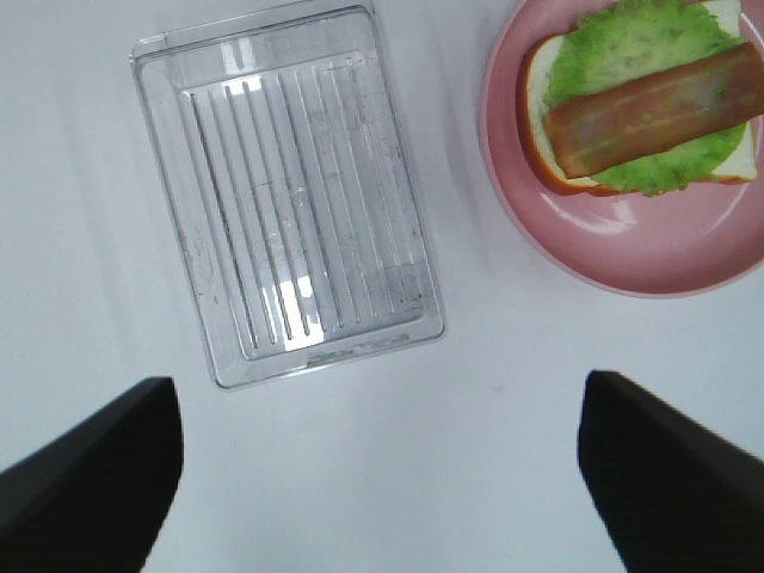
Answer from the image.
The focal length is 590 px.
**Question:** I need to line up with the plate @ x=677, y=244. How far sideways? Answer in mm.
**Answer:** Estimate: 189 mm to the right.

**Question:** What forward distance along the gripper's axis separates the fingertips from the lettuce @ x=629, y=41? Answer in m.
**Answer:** Estimated 0.262 m.

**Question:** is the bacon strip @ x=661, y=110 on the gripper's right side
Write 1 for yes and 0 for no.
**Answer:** 1

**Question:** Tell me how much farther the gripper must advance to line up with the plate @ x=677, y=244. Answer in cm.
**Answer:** 24.6 cm along the approach axis.

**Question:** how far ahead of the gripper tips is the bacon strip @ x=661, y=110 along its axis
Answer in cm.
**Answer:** About 24.3 cm along the axis.

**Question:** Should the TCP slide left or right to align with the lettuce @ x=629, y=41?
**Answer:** Right, no doubt.

